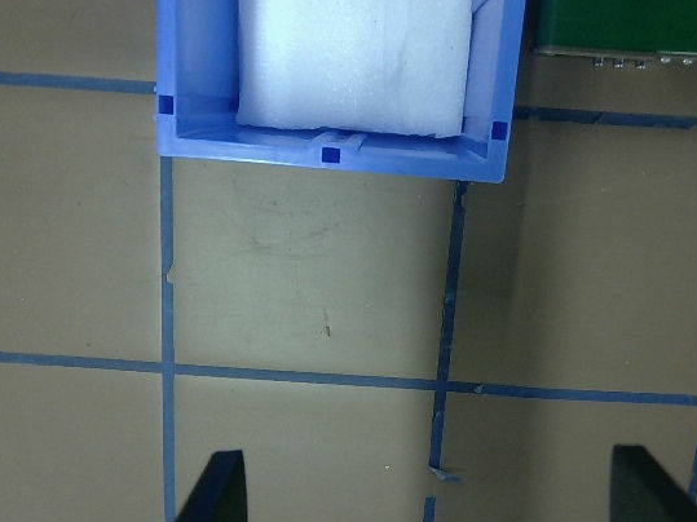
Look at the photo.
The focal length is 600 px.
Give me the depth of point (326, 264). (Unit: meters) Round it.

Roughly 0.49 m.

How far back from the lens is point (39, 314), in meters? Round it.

Roughly 0.52 m.

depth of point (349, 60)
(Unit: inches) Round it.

Roughly 17 in.

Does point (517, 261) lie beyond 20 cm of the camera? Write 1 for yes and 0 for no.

1

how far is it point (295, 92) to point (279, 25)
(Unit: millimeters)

Roughly 48 mm.

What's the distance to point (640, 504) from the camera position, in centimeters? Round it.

Roughly 13 cm.

